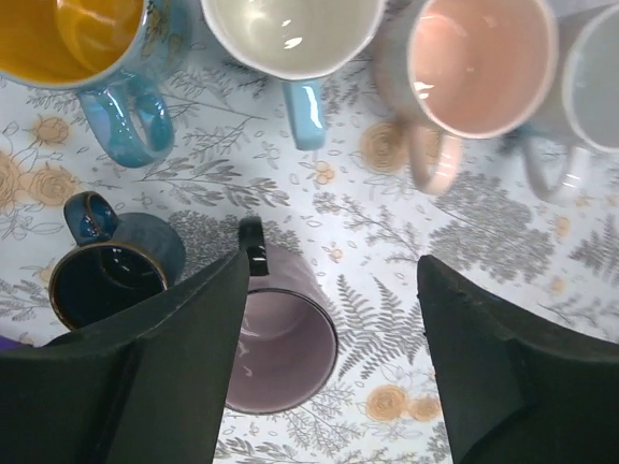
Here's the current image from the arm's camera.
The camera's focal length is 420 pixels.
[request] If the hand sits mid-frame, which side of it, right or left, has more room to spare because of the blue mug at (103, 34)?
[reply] right
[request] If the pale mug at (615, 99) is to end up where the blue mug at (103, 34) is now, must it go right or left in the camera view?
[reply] left
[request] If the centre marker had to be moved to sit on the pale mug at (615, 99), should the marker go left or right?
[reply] right
